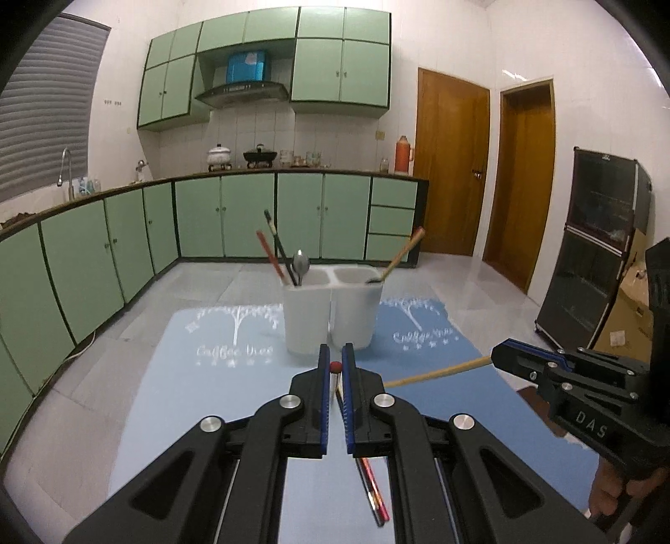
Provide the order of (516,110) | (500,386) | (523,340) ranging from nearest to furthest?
(500,386)
(523,340)
(516,110)

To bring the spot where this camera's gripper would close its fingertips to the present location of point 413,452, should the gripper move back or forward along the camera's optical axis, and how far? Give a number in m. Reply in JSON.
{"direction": "back", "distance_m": 0.079}

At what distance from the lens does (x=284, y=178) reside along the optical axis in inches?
71.38

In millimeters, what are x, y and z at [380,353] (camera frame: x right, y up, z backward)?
(75, -114, -411)

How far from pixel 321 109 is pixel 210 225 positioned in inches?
55.07

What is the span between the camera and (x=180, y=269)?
1.921m

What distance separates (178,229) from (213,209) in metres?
0.409

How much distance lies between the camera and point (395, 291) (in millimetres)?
1770

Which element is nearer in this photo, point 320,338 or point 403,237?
point 320,338

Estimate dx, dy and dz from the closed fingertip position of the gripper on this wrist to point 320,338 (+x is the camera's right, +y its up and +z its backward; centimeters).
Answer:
(-2.3, -4.9, -26.3)

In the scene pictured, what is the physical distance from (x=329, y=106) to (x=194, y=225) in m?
1.528

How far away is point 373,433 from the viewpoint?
0.065m

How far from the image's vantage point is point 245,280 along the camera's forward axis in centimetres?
180.3

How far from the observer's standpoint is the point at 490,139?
6.920 feet

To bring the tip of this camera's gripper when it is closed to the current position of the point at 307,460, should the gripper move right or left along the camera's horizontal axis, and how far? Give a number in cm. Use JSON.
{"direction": "left", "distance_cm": 3.0}

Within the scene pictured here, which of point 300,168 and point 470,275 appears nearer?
point 300,168

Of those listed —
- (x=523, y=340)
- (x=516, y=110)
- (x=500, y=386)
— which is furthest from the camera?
(x=516, y=110)

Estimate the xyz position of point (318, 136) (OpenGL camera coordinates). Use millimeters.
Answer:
(-151, 1394, -2132)

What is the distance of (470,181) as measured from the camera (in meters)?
2.335

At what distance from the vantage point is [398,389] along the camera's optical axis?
338 millimetres

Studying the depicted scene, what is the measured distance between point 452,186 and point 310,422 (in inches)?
111.18

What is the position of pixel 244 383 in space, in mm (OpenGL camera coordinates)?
(-128, -141, -329)

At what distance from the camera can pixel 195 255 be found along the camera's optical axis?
2.050 m

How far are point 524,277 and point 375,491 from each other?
2568 millimetres

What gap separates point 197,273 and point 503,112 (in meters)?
3.390

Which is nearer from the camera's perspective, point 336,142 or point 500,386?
point 500,386

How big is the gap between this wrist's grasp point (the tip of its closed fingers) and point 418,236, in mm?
255
